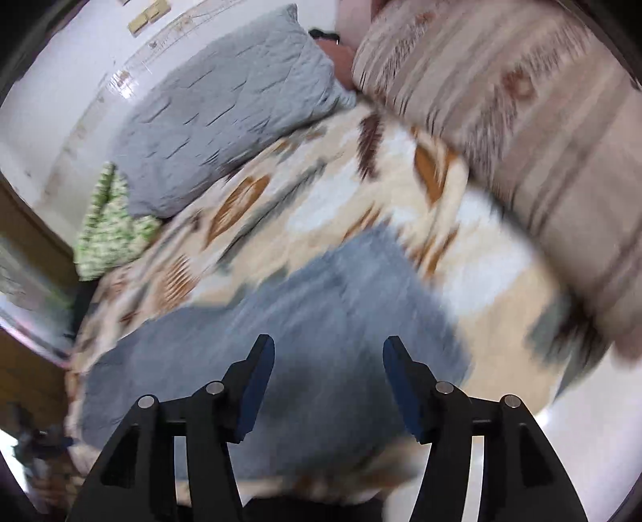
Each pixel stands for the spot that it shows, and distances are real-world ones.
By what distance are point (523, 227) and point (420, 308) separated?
0.13 meters

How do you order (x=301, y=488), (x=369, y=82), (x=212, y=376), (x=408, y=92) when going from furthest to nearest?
(x=369, y=82) > (x=408, y=92) > (x=212, y=376) > (x=301, y=488)

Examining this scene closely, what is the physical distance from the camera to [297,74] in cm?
42.5

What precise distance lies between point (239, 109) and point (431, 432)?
0.62m

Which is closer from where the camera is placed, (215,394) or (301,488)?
(215,394)

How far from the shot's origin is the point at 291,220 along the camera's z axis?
1.099 ft

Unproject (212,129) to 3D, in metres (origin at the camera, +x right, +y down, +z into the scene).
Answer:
(-0.263, -0.341, 0.462)

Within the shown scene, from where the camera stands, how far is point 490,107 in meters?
0.17

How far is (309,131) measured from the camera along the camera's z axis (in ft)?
1.62

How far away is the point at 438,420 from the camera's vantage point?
62mm

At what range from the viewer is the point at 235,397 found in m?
0.07

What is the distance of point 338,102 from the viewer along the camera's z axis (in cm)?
47.0

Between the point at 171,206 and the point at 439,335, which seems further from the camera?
the point at 171,206

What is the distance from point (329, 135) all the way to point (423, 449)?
512 mm

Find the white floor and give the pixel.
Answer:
(581, 441)

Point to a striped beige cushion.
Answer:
(521,120)

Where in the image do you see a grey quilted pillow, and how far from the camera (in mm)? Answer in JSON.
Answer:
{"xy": [225, 108], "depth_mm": 443}

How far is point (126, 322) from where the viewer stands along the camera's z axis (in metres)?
0.41

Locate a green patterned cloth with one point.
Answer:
(108, 229)

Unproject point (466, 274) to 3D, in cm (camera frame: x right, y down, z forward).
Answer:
(11.8, -0.1, 18.3)

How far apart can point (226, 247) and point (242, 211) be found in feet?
0.33
